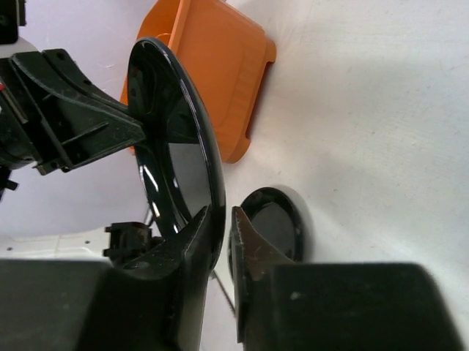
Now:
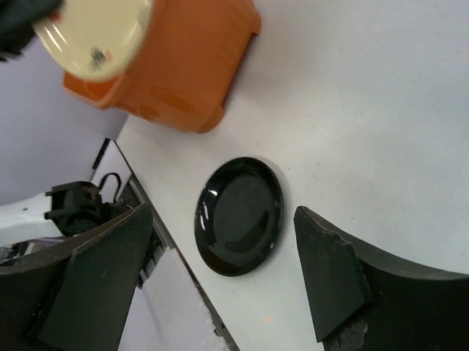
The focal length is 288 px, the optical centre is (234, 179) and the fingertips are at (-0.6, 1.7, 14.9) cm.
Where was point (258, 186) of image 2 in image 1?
[280, 216]
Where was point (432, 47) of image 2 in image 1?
[438, 56]
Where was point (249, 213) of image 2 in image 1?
[276, 243]
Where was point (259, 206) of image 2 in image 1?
[283, 235]
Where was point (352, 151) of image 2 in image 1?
[366, 174]
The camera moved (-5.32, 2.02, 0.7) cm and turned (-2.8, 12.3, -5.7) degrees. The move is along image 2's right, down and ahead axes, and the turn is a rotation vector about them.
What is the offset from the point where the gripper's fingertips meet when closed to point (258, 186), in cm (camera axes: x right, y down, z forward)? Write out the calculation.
Match in image 1: (280, 216)
Lens distortion: small
With the camera's turn undone = (280, 216) rotated by (2.8, -12.3, 5.7) degrees = (215, 203)
Disparity in x = 215 - 258 = -43 px
Pixels from centre = 215 - 234 = -19 px
Depth = (focal length · move right - pixels from centre · move ahead) / disparity = (288 · (-5.32) - (-19) · 0.7) / (-43) = (-1532.16 - (-13.3)) / (-43) = -1518.86 / (-43) = 35.3 cm
Right of the camera = (x - centre x) · depth / focal length = (258 - 234) · 35.3 / 288 = 2.9 cm
Down from the camera = (y - centre y) · depth / focal length = (186 - 179) · 35.3 / 288 = 0.9 cm
Offset = (right, down, depth) - fingertips = (2.9, 0.9, 35.3) - (-0.6, 1.7, 14.9) = (3.5, -0.8, 20.4) cm
Between the fingers? no
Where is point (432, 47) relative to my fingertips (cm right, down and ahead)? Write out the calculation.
Match in image 1: (438, 56)
Lens distortion: small
With the camera's turn undone = (438, 56) rotated by (2.8, -12.3, 5.7) degrees = (369, 71)
Disparity in x = 369 - 432 = -63 px
Pixels from centre = 369 - 234 = 135 px
Depth = (focal length · move right - pixels from centre · move ahead) / disparity = (288 · (-5.32) - 135 · 0.7) / (-63) = (-1532.16 - 94.5) / (-63) = -1626.66 / (-63) = 25.8 cm
Right of the camera ≈ 18.0 cm
Down from the camera ≈ -12.0 cm
Offset = (right, down, depth) - fingertips = (18.0, -12.0, 25.8) - (-0.6, 1.7, 14.9) = (18.6, -13.7, 10.9) cm
Between the fingers? no
